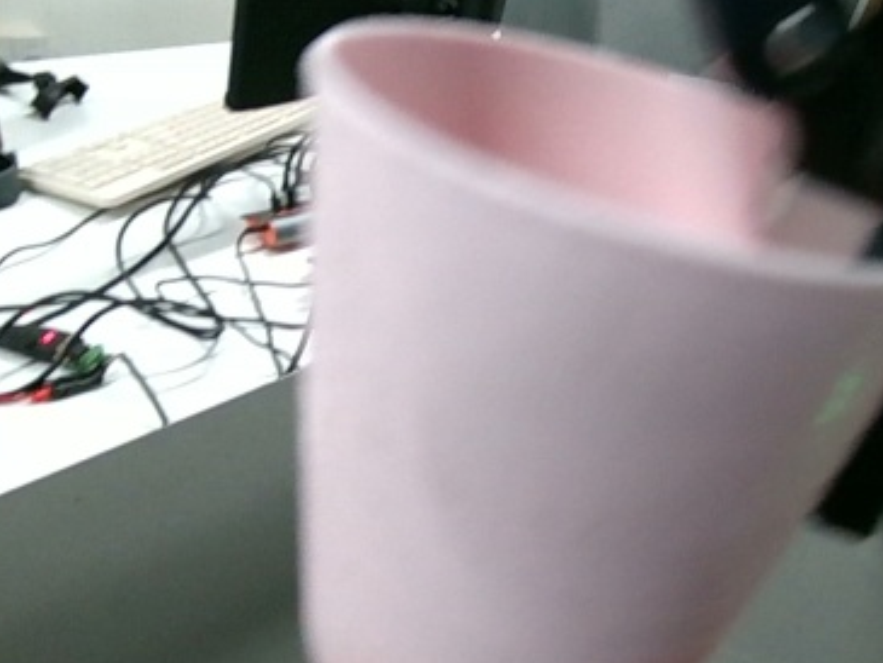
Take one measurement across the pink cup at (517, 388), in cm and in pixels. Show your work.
Real size: about 8.2 cm
Opposite edges: (315, 262), (777, 551)
Size in pixels = sqrt((777 - 315)^2 + (551 - 262)^2) = 545 px
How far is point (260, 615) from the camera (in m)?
0.60
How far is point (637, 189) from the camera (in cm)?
17.6
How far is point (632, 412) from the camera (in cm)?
11.8
